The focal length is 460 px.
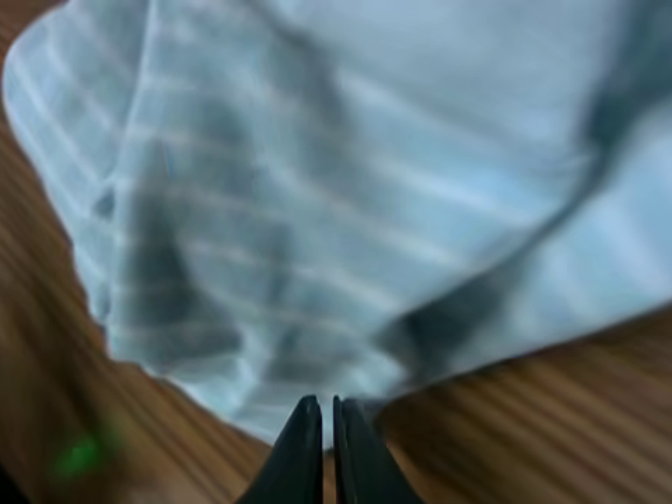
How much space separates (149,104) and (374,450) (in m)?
0.071

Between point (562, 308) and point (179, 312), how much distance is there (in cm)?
7.0

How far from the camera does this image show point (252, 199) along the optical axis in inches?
3.25

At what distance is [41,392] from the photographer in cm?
21.3

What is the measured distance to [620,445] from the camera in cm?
8.9

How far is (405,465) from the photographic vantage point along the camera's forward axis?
0.116m

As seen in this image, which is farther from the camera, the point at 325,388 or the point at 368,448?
the point at 325,388

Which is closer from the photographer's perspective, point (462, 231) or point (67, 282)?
point (462, 231)

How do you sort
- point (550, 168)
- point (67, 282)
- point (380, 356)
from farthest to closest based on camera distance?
1. point (67, 282)
2. point (380, 356)
3. point (550, 168)

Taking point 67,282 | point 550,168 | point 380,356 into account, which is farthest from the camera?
point 67,282

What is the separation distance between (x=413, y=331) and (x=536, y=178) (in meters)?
0.038

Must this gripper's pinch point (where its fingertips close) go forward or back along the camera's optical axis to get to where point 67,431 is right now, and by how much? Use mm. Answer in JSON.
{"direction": "forward", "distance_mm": 112}

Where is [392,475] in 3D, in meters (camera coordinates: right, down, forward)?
(0.008, 0.031, 0.062)

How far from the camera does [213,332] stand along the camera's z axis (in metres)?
0.094

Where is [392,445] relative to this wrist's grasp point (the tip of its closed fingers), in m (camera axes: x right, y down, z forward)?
(0.014, 0.015, 0.022)

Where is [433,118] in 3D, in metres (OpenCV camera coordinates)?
(0.014, -0.019, 0.065)

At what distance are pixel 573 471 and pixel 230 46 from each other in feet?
0.350

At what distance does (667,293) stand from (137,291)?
8.8 cm

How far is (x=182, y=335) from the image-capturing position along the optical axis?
0.093m

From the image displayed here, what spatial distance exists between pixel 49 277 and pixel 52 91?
12.4cm

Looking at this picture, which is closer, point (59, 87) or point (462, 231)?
point (462, 231)

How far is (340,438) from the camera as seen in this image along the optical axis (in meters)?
0.072

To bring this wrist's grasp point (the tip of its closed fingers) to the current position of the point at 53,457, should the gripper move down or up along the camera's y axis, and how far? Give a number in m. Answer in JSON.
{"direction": "down", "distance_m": 0.065}

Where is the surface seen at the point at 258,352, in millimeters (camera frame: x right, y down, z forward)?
(-16, 20, 93)

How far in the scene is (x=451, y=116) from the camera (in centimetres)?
6.3

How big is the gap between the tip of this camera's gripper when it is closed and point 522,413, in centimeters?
4.0

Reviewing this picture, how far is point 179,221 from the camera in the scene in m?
0.086
